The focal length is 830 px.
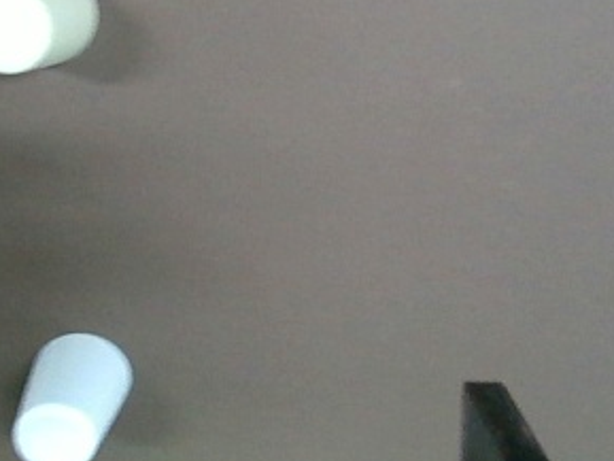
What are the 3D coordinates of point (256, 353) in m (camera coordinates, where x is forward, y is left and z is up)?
(0.667, 0.041, -0.095)

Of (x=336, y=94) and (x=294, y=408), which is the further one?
(x=294, y=408)

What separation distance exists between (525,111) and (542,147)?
0.031 metres

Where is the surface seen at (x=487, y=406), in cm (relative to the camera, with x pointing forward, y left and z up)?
(14.4, -3.0, -2.9)

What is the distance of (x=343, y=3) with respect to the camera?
561 millimetres

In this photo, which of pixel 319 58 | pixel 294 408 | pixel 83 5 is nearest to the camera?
pixel 83 5

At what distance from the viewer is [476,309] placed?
65.7 centimetres

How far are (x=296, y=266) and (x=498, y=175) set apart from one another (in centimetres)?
16.6

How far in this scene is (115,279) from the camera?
0.638m

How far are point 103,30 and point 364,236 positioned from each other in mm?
246

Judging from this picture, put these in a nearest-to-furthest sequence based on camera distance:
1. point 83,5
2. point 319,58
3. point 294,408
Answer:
point 83,5 < point 319,58 < point 294,408

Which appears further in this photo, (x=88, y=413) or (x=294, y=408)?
(x=294, y=408)

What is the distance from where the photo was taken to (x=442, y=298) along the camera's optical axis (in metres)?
0.653

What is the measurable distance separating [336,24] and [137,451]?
1.270 feet

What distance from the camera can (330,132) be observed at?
59.8 centimetres

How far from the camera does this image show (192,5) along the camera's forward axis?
1.831 feet

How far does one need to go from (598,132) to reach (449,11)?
143 mm

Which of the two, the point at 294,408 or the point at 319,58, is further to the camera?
the point at 294,408

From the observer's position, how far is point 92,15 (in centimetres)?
55.2

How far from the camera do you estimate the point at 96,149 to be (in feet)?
1.960

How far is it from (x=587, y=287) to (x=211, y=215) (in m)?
0.293

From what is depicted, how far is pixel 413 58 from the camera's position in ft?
1.897

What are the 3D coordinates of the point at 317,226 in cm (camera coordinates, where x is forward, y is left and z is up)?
(62.6, -0.7, 0.5)
